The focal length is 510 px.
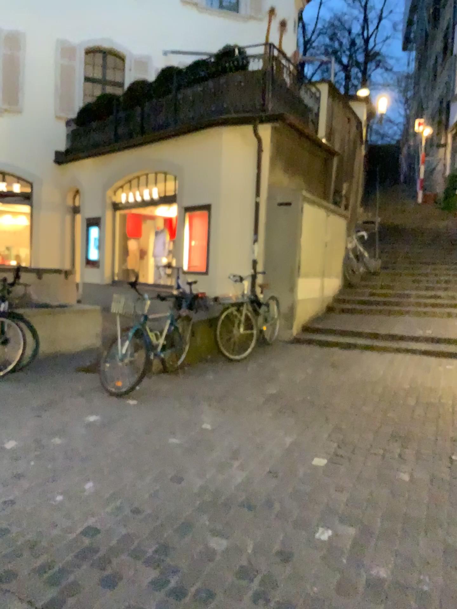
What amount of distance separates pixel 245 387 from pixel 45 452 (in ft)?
6.68

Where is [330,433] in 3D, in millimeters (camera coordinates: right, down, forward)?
(779, 1020, 3840)

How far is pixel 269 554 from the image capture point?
7.71 feet

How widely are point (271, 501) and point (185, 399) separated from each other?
72.6 inches

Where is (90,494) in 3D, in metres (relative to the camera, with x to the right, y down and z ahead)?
(-0.76, 1.10, 2.83)

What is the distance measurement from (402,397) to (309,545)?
2.53 m

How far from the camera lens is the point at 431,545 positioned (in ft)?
8.03

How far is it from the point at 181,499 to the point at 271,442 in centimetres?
101

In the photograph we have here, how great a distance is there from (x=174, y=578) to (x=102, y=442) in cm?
154

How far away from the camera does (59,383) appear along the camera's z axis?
16.1ft

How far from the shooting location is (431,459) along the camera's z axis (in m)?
3.41

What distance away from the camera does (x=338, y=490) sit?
9.72 feet

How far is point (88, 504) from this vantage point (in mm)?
2730

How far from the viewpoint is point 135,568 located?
87.8 inches

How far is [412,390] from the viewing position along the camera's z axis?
4.82m

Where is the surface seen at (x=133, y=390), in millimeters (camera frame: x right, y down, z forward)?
(-868, 851, 4688)

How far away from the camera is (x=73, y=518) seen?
8.48 feet
